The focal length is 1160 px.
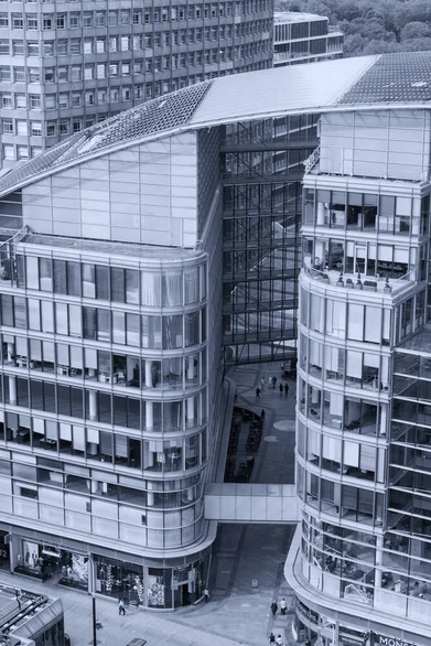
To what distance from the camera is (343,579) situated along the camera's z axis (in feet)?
255

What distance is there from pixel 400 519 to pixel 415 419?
22.9 feet

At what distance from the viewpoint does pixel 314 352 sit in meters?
76.3

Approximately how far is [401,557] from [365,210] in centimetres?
2293

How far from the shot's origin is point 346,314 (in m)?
73.4

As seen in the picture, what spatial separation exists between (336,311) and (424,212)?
8.42m

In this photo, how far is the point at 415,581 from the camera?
76.3 metres

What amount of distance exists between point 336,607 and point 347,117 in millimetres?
32372

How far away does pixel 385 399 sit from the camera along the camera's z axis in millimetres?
73384

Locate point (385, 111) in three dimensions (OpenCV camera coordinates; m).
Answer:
(10.82, -13.46, 74.08)

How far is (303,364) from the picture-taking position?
254 ft

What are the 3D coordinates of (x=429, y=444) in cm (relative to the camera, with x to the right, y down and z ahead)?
(1384, 788, 7527)

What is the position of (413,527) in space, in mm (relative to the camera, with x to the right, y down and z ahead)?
(13010, 13408, 76282)

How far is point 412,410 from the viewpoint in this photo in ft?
243

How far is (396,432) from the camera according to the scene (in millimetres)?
74390

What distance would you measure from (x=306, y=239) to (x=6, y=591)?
30.8m

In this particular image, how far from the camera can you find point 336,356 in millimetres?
74815

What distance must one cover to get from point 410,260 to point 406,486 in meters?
14.8
